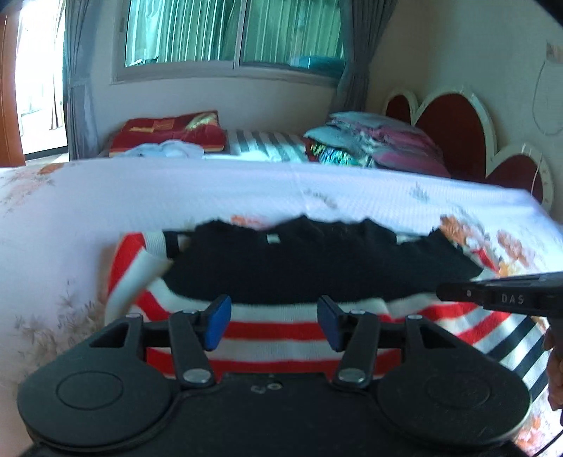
What distance is the floral bedsheet near 246,190 from the camera at?
1. 37 cm
2. 17 cm
Answer: 1
how much further is the point at 239,195 than the striped garment near 299,330 from the cam
1. 27 cm
2. 42 cm
3. 17 cm
Answer: 3
Estimate depth: the point at 361,266.
1. 229 cm
2. 26 cm
3. 54 cm
4. 111 cm
Answer: 2
How far is the striped garment near 299,330 located from the floral bedsheet near 246,190?
1. 24 cm
2. 39 cm
3. 63 cm
4. 102 cm
Answer: 1
